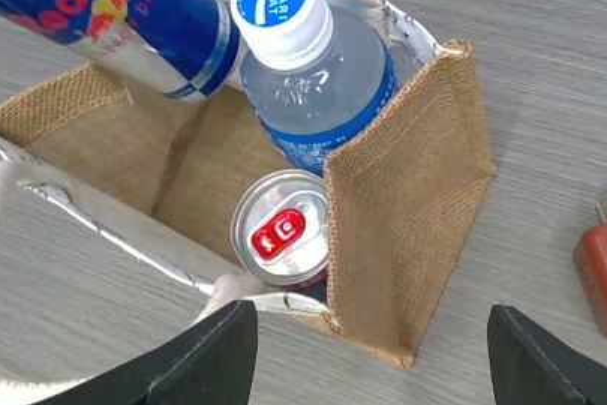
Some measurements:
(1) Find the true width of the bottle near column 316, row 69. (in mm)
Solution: 65mm
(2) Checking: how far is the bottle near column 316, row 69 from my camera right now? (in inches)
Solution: 8.1in
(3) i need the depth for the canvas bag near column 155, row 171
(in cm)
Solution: 36.8cm
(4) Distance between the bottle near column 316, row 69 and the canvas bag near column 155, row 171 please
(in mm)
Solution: 201mm
